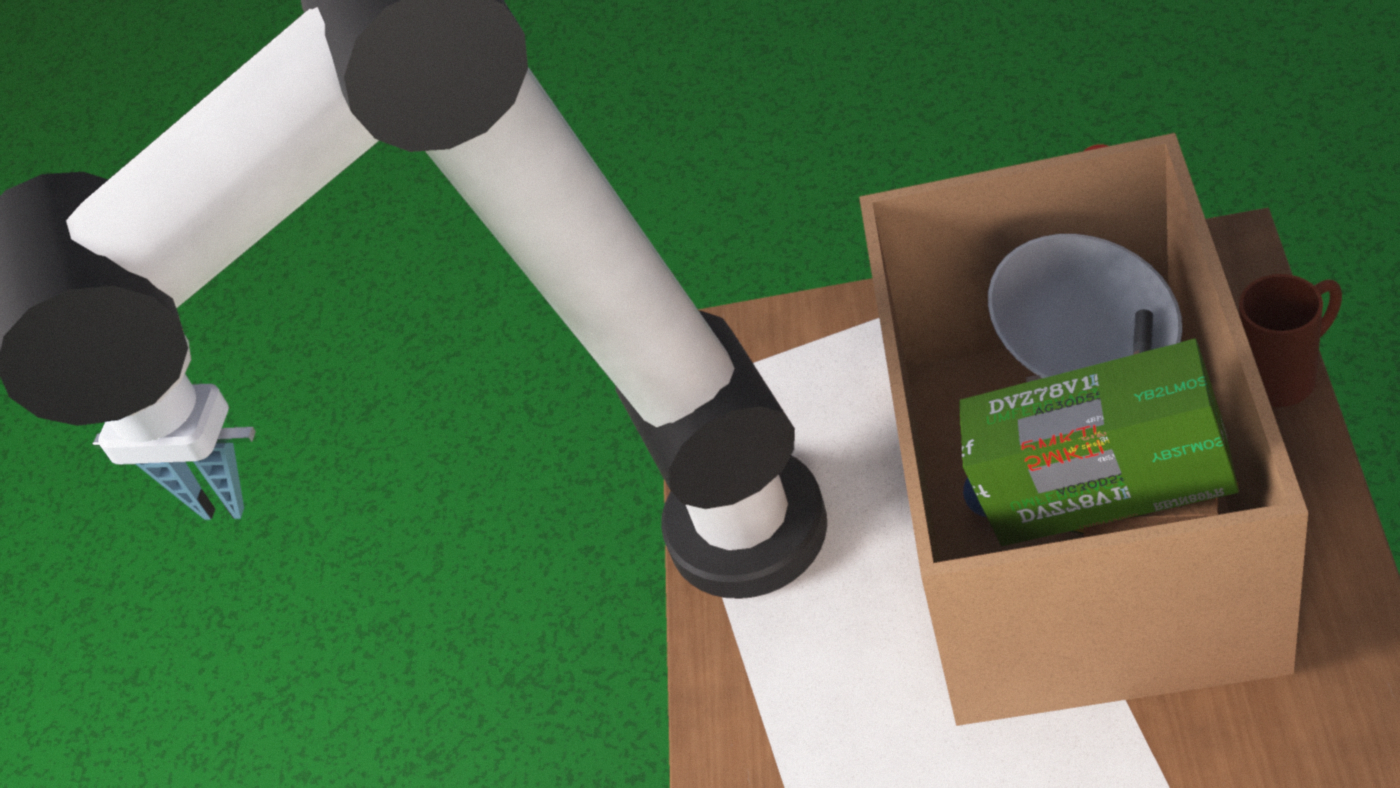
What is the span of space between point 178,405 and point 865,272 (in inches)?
76.38

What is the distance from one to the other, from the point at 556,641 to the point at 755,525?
1.242m

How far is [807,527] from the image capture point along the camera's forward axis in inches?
55.85

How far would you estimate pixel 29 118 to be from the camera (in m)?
3.803

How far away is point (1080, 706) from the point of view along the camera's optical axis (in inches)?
51.04

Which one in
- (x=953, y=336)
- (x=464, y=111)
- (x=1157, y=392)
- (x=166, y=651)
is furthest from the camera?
(x=166, y=651)

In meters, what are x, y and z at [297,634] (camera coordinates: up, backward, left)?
(-0.391, -2.705, 0.655)

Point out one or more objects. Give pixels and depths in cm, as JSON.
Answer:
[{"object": "box", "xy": [1097, 444], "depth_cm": 114.0}, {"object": "mug", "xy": [1289, 349], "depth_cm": 136.9}]

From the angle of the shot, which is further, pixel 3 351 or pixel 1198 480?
pixel 1198 480

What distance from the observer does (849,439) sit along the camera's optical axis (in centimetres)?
151.1

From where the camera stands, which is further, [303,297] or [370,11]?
[303,297]

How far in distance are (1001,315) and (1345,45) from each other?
198.6cm

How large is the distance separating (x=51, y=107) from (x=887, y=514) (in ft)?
9.771

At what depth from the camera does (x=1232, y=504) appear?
1350mm

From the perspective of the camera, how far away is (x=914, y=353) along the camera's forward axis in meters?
1.531

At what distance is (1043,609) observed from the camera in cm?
118.5

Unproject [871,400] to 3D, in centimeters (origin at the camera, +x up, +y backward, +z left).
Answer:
(-0.6, -153.3, -15.8)

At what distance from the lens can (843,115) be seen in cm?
318.3
